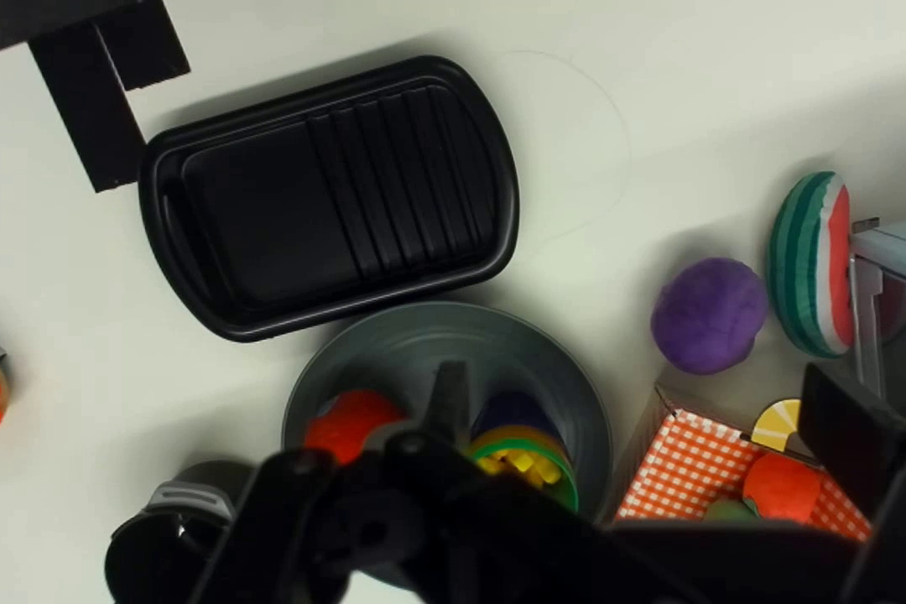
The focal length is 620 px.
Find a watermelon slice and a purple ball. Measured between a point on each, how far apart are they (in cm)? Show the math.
Watermelon slice: pixel (809, 265), depth ≈ 40.8 cm
Purple ball: pixel (709, 315), depth ≈ 40.6 cm
Difference in the image plane ≈ 7.5 cm
Depth difference = 40.8 − 40.6 = 0.2 cm
Distance = √(difference in the image plane² + depth difference²) = √(7.5² + 0.2²) = 7.5 cm
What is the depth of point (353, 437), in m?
0.419
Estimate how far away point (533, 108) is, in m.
0.428
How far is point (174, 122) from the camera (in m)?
0.436
